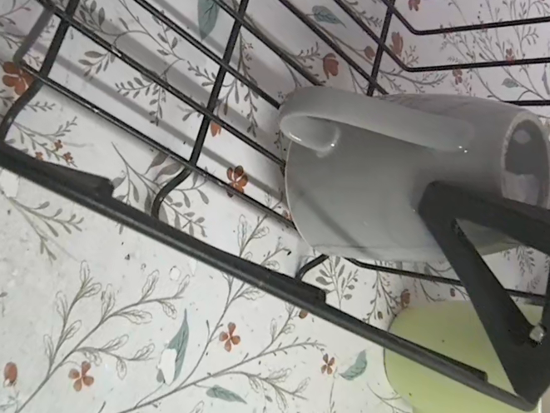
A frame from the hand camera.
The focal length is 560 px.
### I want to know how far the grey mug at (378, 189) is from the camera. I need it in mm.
Close to 265 millimeters.

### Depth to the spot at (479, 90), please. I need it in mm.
That's 491 millimeters.

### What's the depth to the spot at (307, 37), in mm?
The spot at (307, 37) sits about 348 millimeters away.

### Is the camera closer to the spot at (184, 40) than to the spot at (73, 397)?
No

